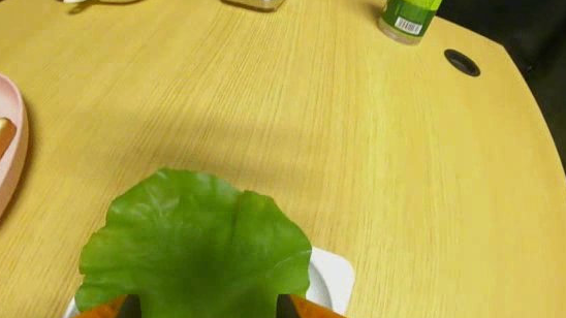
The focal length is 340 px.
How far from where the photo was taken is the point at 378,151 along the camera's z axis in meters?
0.27

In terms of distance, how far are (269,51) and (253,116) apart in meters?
0.10

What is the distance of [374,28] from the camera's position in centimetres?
39.5

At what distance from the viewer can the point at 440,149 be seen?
282 millimetres

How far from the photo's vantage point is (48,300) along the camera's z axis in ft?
0.50

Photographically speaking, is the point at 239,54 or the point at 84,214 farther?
the point at 239,54

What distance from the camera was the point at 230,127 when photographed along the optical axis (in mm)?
258

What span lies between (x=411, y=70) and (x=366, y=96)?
9.4cm

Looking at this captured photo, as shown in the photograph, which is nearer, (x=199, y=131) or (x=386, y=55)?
(x=199, y=131)

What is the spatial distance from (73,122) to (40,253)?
12.8cm

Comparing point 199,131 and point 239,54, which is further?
point 239,54

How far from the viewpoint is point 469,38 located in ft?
1.51

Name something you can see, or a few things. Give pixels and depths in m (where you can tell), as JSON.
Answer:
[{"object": "broad green lettuce leaf", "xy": [192, 247]}, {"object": "white tray", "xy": [335, 280], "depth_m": 0.192}]

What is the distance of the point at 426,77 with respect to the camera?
0.35 metres

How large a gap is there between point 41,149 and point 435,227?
0.31 meters

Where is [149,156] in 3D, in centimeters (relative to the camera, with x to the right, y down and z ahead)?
(-9.6, -0.2, 23.1)

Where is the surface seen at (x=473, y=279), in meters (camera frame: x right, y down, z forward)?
(0.149, 0.100, 0.212)

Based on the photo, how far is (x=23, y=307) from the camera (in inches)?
5.72
